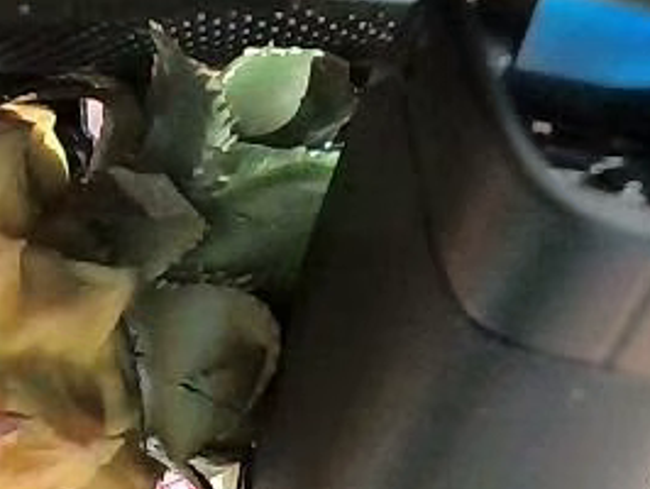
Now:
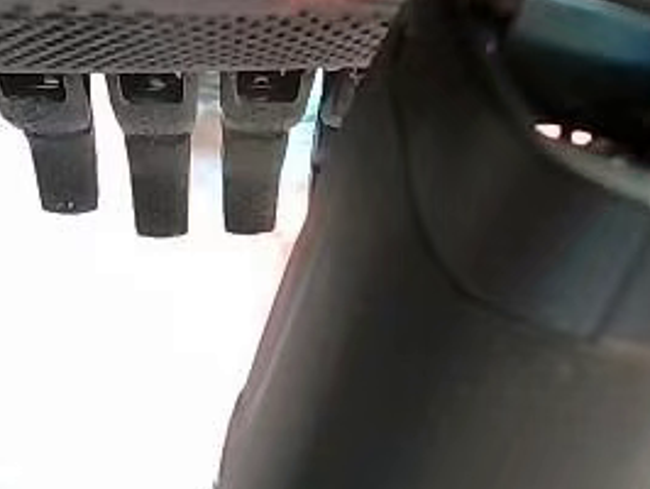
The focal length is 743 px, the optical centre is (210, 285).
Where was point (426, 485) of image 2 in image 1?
on the gripper
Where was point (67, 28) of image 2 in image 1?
on the gripper
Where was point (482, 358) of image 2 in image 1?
on the gripper
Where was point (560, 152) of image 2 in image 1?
on the gripper
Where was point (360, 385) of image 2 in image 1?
on the gripper
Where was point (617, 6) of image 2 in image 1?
on the gripper
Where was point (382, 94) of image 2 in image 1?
on the gripper
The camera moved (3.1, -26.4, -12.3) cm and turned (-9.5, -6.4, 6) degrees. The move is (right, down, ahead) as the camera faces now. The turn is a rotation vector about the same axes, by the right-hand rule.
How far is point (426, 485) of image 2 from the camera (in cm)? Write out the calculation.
Match in image 1: it moves with the camera, so can't triangulate
Depth ≈ 6.0 cm
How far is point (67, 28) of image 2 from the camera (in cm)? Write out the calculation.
Match in image 1: it moves with the camera, so can't triangulate
Depth ≈ 7.5 cm
